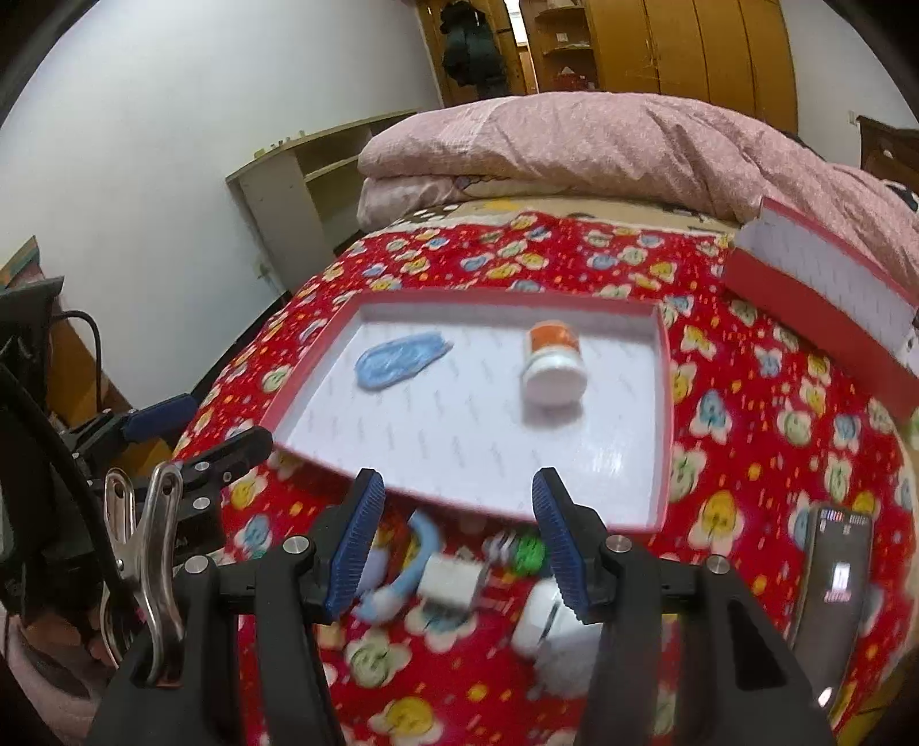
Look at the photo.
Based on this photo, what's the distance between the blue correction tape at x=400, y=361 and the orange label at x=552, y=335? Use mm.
Roughly 127 mm.
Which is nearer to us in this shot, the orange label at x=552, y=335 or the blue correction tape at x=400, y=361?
Should be the orange label.
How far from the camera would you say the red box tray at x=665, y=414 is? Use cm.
18.7 cm.
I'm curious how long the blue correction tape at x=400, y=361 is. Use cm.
I'd guess 8.2 cm.
